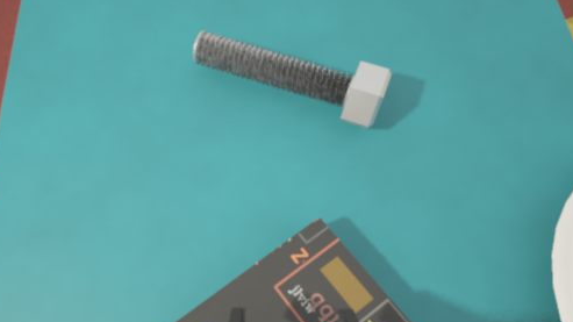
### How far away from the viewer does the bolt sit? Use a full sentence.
The camera sees the bolt at a depth of 248 mm.

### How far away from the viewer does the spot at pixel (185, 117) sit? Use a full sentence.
The camera sees the spot at pixel (185, 117) at a depth of 266 mm.

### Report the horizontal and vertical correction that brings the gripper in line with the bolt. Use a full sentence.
The gripper is lined up with the bolt once it moves 9 mm right and 83 mm up.

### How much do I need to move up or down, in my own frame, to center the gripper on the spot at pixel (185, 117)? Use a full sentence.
Viewed through the wrist-mounted camera, the spot at pixel (185, 117) is displaced vertically from the gripper's boresight by 59 mm up.

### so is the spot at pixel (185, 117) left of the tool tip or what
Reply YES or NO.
YES.

